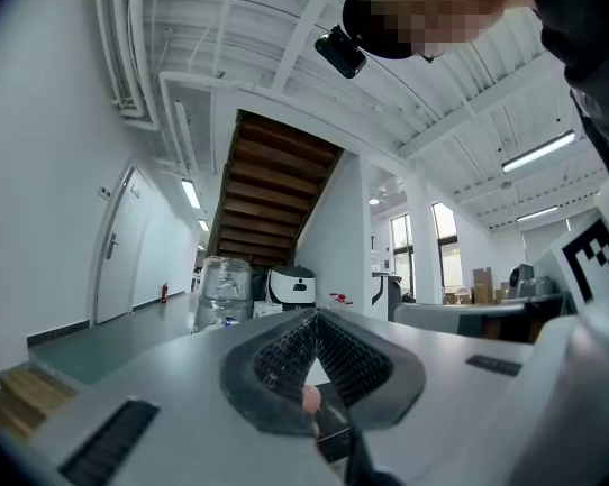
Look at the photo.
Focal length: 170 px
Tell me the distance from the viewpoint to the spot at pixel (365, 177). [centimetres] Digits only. 168.2
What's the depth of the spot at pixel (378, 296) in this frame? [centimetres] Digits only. 174.8
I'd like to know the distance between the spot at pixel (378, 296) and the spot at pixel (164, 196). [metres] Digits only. 3.787
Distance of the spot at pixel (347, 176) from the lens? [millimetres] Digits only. 1874
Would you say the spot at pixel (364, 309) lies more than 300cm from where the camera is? No
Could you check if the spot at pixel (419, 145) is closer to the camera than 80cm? No
